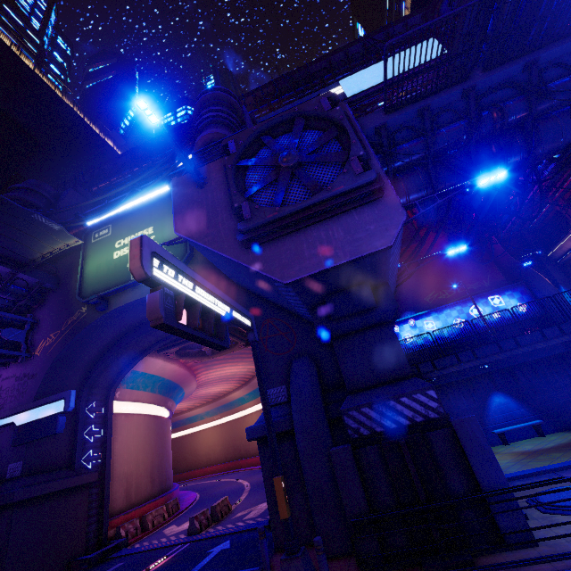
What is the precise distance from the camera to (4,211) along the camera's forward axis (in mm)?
13695

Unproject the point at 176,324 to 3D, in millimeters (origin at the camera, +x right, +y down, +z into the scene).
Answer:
(-2041, 725, 5332)

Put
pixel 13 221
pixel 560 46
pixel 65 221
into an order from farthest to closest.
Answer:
pixel 65 221
pixel 13 221
pixel 560 46

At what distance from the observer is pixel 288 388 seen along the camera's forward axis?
1204 cm

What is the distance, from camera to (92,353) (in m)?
18.2

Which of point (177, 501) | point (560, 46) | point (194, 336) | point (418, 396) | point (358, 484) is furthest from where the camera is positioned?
point (177, 501)

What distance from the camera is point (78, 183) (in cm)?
4688

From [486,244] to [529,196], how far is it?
5308 mm

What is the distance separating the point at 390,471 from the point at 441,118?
39.0 ft

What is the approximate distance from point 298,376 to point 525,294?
2346cm

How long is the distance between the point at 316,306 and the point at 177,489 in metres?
27.7

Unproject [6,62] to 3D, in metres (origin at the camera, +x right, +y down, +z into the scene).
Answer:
(-53.96, -43.08, 55.25)

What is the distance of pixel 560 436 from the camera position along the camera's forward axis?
14.4m

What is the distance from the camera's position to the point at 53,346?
55.5ft

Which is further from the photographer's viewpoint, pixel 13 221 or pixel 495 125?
pixel 13 221

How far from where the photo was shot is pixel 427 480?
7.30 meters

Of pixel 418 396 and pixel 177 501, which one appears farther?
pixel 177 501

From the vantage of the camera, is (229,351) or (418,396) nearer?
(418,396)

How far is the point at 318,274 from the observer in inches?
322

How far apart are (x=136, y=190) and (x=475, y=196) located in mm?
24940

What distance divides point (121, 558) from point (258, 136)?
20.6 metres

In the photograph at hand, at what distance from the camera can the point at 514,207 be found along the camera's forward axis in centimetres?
2773

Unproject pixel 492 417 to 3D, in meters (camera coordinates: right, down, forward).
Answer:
(11.91, 7.59, 16.47)
